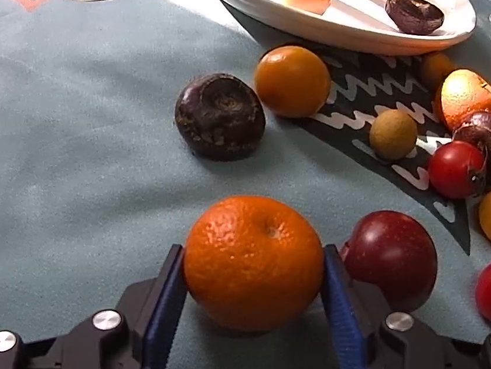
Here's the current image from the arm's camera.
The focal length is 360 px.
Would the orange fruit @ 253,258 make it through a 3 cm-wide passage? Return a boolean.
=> False
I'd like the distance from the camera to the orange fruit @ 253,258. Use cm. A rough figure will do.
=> 10
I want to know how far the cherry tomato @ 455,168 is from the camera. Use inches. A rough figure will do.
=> 6
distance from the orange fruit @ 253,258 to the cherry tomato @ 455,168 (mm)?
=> 114
